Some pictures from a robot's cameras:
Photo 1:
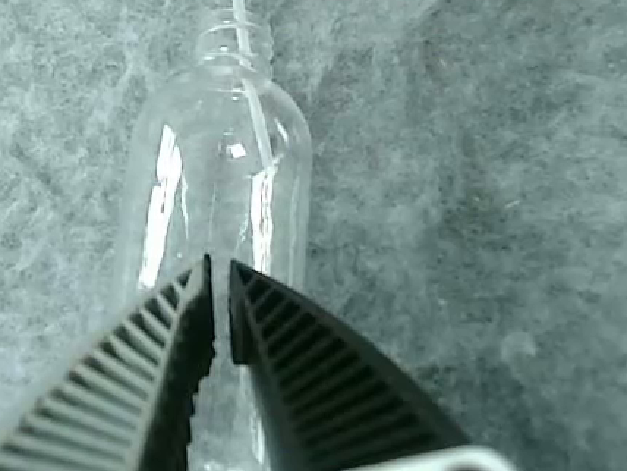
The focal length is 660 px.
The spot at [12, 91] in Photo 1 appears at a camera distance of 213 mm.
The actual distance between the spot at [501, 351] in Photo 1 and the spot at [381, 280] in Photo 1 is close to 36 mm.
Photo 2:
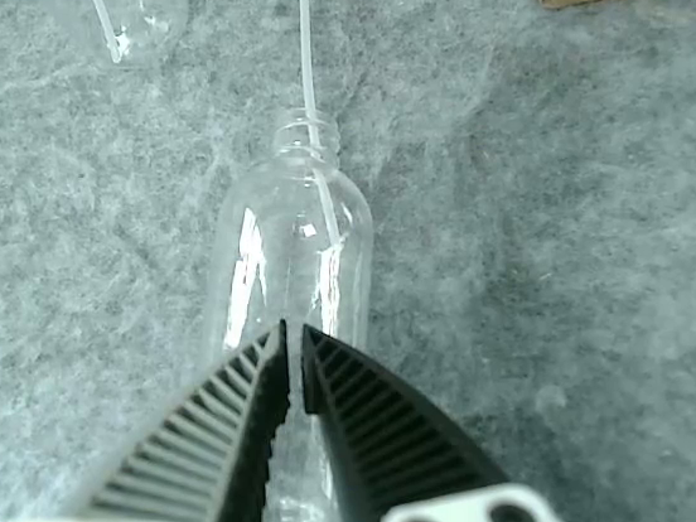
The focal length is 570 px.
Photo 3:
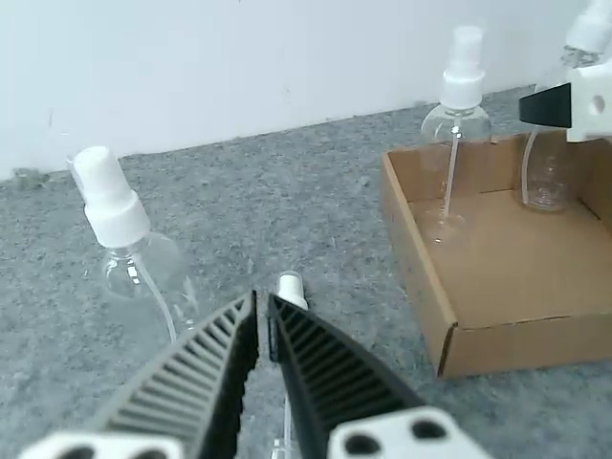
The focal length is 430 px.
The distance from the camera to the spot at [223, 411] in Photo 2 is 103 mm.
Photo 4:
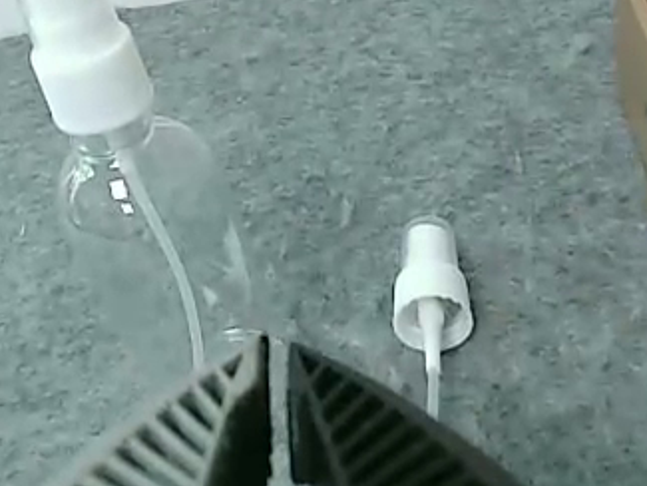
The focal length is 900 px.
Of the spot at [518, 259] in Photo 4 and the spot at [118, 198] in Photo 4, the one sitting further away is the spot at [518, 259] in Photo 4.
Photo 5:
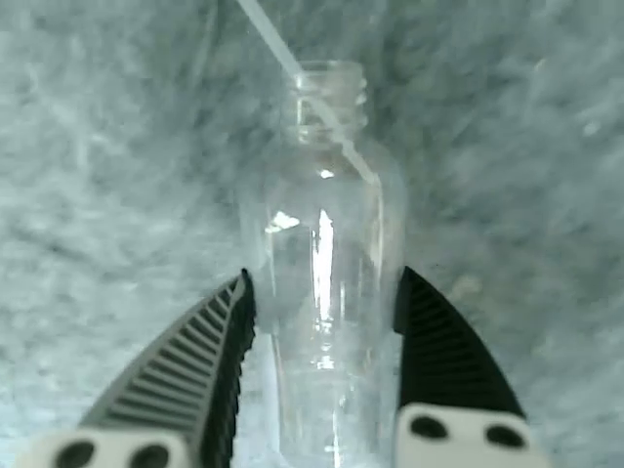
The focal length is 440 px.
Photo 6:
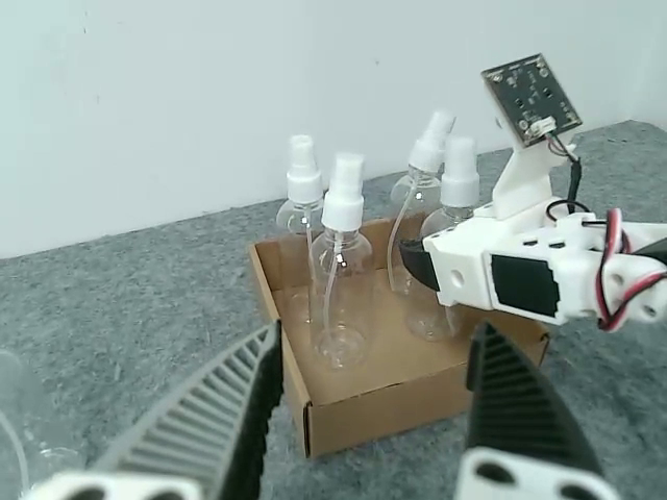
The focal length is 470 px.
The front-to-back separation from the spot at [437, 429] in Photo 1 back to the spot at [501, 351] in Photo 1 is 91 mm.
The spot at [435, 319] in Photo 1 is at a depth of 185 mm.
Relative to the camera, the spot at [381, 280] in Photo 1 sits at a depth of 188 mm.
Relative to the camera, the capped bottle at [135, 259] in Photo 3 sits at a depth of 249 mm.
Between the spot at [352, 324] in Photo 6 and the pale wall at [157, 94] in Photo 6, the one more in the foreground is the spot at [352, 324] in Photo 6.
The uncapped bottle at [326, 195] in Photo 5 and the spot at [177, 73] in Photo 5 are 49 mm apart.
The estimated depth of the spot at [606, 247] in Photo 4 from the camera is 367 mm.
